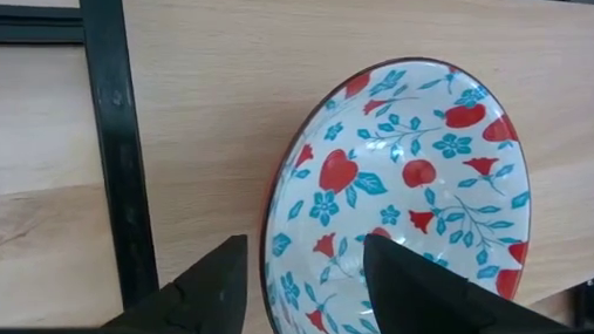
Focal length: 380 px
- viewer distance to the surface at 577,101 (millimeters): 255
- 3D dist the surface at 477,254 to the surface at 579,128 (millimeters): 163
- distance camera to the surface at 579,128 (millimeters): 259
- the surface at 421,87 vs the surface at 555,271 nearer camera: surface at 421,87
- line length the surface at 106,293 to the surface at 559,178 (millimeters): 317
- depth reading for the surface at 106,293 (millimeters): 260
